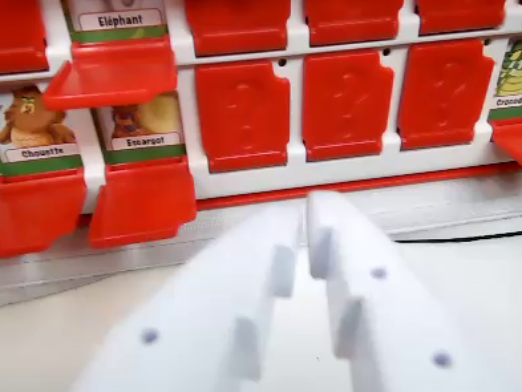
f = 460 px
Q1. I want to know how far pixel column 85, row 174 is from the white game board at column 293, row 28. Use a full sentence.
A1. The real-world distance between pixel column 85, row 174 and the white game board at column 293, row 28 is approximately 76mm.

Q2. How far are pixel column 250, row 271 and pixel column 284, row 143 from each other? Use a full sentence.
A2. From pixel column 250, row 271 to pixel column 284, row 143 it is 72mm.

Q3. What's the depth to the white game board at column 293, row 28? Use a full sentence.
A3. The white game board at column 293, row 28 lies at roughly 124mm from the camera.

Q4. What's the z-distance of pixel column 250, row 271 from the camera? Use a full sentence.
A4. Looking through the camera, pixel column 250, row 271 is about 79mm away.

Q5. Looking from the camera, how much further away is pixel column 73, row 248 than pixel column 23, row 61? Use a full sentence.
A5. Taking pixel column 23, row 61 as the reference, pixel column 73, row 248 is farther away by 40mm.

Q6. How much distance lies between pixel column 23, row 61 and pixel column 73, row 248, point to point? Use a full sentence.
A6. Pixel column 73, row 248 lies at a distance from pixel column 23, row 61 of about 66mm.

